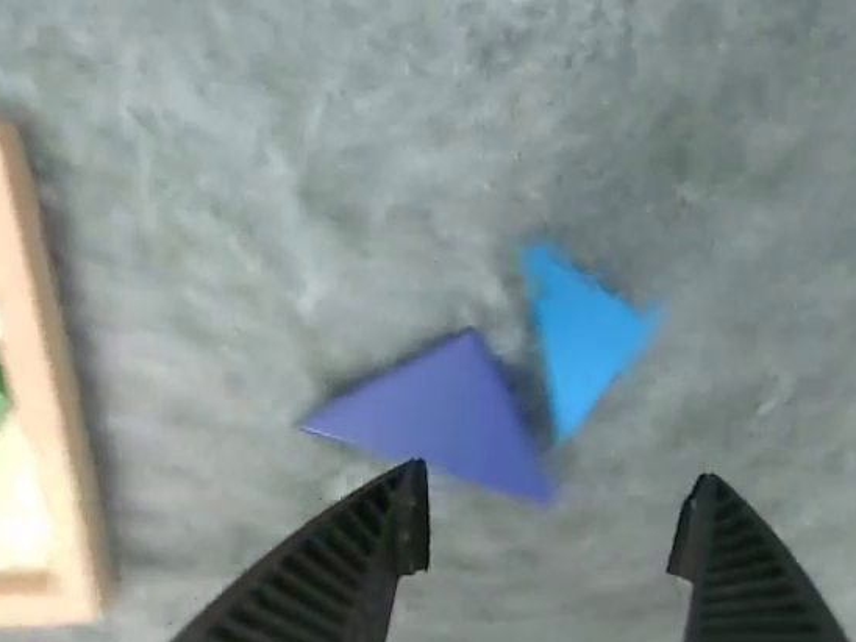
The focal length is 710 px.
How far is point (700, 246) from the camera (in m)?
0.165
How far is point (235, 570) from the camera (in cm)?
19.0
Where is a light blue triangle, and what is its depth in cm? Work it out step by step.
Position in the image: (584, 335)
Endpoints: (540, 344), (656, 321)
Size in the image = √((656 - 540)² + (344 - 321)²) = 118 px
Real size ≈ 2.9 cm
Distance from the camera = focal length · real size / size in the image = 710 · 2.9 / 118 = 17.4 cm
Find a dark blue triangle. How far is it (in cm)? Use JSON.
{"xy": [442, 416], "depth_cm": 16.9}
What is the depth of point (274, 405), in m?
0.176
